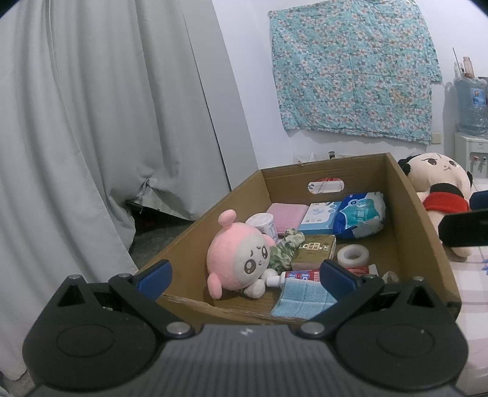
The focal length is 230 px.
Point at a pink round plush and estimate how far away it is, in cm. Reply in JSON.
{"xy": [238, 255], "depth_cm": 32.0}
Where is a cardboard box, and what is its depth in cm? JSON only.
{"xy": [390, 248], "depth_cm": 33.1}
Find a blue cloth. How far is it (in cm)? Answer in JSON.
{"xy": [302, 299], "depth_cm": 29.4}
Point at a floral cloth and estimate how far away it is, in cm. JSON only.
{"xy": [356, 66], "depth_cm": 123.7}
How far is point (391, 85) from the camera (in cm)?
116.2
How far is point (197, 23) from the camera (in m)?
1.155
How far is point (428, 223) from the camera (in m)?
0.177
